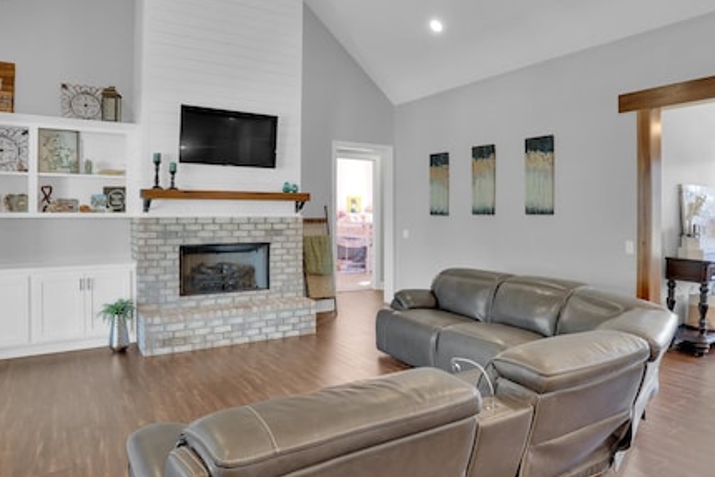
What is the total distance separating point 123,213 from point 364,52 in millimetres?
3969

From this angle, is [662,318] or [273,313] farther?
[273,313]

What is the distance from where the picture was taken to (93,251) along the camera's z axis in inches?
230

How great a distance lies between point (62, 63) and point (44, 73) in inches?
8.0

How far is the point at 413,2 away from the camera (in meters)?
5.99

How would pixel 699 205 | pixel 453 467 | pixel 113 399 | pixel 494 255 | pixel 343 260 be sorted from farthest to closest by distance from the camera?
pixel 343 260 > pixel 494 255 > pixel 699 205 > pixel 113 399 > pixel 453 467

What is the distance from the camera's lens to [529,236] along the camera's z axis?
5.86m

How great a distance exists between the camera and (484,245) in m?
6.52

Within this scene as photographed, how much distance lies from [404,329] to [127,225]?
342 centimetres

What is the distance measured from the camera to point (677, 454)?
113 inches

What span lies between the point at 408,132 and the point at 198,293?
392cm

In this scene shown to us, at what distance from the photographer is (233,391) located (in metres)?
4.22

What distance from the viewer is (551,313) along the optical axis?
386cm

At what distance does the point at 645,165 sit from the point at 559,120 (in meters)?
1.14

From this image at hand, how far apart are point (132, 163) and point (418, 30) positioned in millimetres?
3706

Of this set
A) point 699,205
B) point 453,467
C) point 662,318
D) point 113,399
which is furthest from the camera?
point 699,205

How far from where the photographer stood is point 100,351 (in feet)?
17.6

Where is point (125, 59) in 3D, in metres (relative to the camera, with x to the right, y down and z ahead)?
(-2.56, -2.01, 5.92)

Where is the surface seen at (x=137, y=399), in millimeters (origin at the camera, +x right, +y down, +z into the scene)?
(-1615, 1189, 4060)

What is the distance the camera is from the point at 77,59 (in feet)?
18.7

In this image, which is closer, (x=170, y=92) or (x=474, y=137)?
(x=170, y=92)

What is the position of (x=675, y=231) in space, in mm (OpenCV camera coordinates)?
(3311, -68, 5097)

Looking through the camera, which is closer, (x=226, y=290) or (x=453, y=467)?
(x=453, y=467)
